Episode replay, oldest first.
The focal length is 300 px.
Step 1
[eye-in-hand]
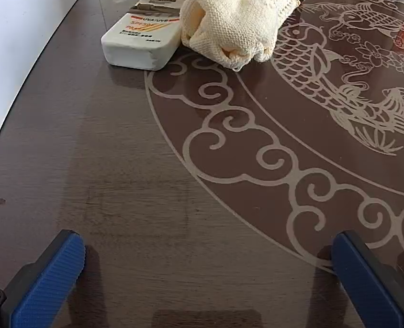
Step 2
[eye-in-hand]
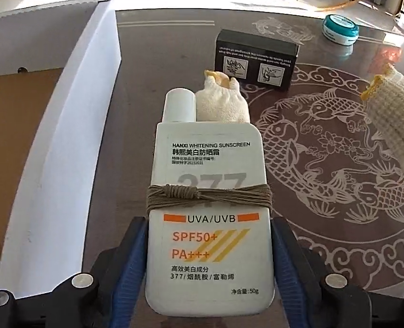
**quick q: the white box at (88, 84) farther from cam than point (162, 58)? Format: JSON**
{"result": false}

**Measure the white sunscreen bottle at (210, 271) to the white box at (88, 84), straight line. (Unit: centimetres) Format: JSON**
{"result_cm": 21.4}

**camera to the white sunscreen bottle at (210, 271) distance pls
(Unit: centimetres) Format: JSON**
{"result_cm": 10.6}

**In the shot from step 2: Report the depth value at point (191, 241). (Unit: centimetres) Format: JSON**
{"result_cm": 11.2}

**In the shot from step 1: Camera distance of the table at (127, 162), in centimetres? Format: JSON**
{"result_cm": 14.0}

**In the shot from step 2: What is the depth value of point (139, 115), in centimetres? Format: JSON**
{"result_cm": 33.4}

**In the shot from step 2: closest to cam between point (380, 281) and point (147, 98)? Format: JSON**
{"result": "point (380, 281)"}

